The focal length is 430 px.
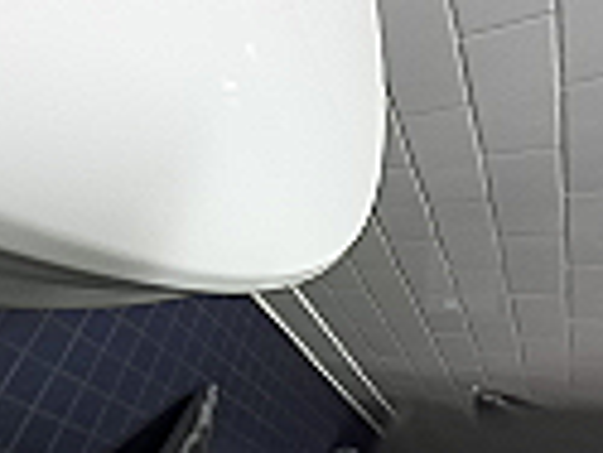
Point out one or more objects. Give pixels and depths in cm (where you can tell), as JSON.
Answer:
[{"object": "lid", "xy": [118, 127]}, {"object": "floor", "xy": [16, 373], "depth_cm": 49.3}]

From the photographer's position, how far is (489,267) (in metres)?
0.69

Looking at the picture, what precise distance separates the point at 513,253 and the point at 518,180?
5.87 inches

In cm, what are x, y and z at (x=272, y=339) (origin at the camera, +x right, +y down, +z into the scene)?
(-6.9, 26.4, 99.9)

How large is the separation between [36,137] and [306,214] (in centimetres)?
11.6

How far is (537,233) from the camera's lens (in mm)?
601

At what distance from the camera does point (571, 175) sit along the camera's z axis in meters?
0.51

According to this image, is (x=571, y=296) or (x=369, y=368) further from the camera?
(x=369, y=368)

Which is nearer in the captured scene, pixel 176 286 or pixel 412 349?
pixel 176 286

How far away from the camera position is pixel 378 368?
1.14 metres

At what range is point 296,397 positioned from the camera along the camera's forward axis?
42.12 inches

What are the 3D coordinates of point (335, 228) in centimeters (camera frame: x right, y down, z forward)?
(1.6, 0.1, 21.6)

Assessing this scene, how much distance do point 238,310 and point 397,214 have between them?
0.42 m

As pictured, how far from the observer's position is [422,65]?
45.4 centimetres

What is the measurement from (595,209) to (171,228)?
57.0cm

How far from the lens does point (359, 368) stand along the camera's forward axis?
1173mm

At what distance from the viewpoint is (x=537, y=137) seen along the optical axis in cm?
48.6
